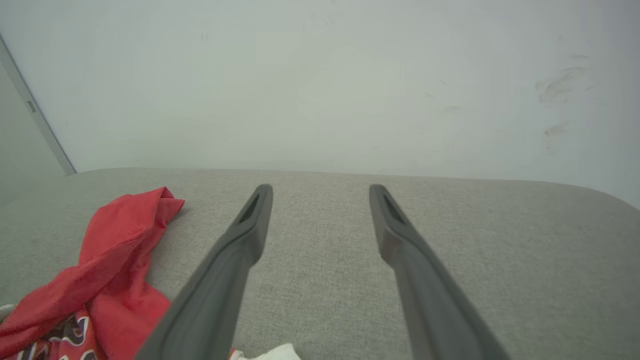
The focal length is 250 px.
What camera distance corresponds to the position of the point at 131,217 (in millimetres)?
271

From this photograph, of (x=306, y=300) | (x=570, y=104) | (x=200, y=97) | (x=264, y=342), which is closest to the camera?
(x=264, y=342)

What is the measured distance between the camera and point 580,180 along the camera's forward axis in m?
0.525

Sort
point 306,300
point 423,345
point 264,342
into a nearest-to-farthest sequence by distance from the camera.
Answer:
point 423,345 < point 264,342 < point 306,300

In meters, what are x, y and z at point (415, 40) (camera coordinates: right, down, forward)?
(0.190, -0.268, 0.473)

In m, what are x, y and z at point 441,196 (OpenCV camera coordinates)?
(0.172, 0.028, 0.341)

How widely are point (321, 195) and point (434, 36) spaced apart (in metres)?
0.384

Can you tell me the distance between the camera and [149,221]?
0.899ft

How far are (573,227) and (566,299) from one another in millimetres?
122

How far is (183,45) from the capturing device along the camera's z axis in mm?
575

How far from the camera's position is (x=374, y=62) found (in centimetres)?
50.7

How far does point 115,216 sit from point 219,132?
16.89 inches

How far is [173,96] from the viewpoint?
64.4 cm

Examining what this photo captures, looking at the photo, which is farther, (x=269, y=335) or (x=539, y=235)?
(x=539, y=235)

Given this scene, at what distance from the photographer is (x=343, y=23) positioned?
1.594 ft

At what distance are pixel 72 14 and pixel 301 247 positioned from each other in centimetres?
87.3

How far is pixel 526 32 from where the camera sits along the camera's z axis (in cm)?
42.8

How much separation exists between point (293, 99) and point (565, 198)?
20.65 inches

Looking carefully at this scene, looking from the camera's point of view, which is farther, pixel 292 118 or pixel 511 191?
pixel 292 118

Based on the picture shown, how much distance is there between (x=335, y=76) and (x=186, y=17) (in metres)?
0.369

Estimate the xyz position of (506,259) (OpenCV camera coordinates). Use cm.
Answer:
(18.6, 8.2, 23.7)

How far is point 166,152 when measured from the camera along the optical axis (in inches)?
29.20

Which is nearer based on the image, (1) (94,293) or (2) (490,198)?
(1) (94,293)
